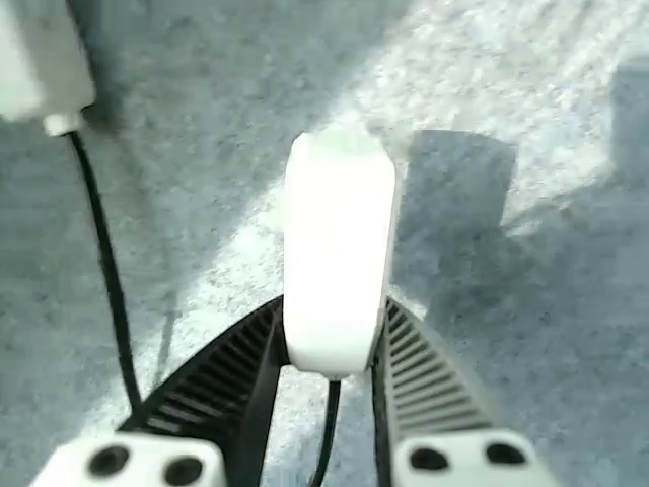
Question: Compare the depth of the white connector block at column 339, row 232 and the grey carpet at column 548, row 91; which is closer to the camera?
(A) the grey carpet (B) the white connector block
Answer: B

